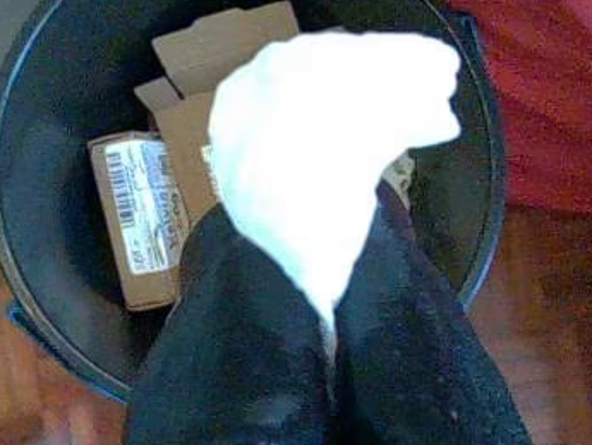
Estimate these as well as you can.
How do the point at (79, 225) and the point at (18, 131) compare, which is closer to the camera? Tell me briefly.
Should be the point at (18, 131).
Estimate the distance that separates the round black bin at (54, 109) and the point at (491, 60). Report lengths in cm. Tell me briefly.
27.3 centimetres or so.
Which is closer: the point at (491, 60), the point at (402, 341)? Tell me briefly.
The point at (402, 341), I think.
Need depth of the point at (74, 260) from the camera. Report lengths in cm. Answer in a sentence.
The camera is 47.5 centimetres from the point at (74, 260).
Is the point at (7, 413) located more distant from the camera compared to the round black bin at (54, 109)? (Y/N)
Y
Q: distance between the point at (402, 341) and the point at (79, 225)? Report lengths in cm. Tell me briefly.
Close to 46.3 centimetres.
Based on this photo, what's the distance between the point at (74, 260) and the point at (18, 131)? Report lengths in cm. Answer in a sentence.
I get 10.7 centimetres.
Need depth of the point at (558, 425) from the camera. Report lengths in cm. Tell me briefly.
66.5 centimetres.
